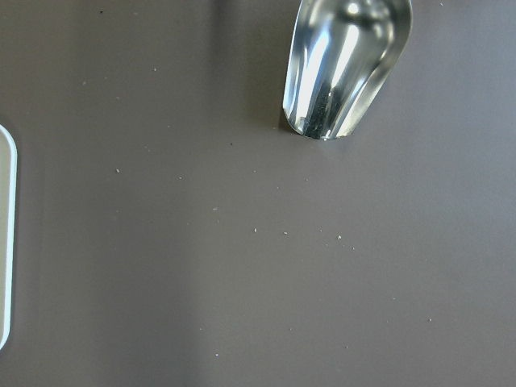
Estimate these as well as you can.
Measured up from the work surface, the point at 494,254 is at 0.0 centimeters.
